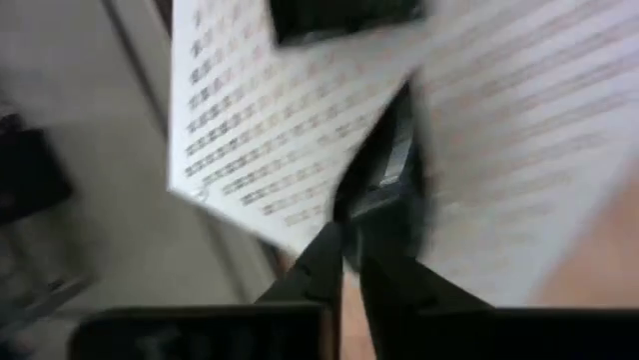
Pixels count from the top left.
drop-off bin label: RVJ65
**Figure out whether the point at x=35, y=296 or the point at x=475, y=139 is nearer the camera.**
The point at x=475, y=139.

**Distance of the point located at x=384, y=185 from the lens? Roughly is fine.**
145 millimetres.

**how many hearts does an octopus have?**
an octopus has three hearts.

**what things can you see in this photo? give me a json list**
["white sheet with rows of dark marks", "black object at the top edge", "dark shiny pointed shape", "black gripper parts", "grey surface", "dark object at the left edge"]

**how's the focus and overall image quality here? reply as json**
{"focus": "blurry", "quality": "low"}

**Next: the point at x=37, y=64 or the point at x=256, y=126, which is closer to the camera?**
The point at x=256, y=126.

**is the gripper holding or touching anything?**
can't tell for sure

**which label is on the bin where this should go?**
RVJ65

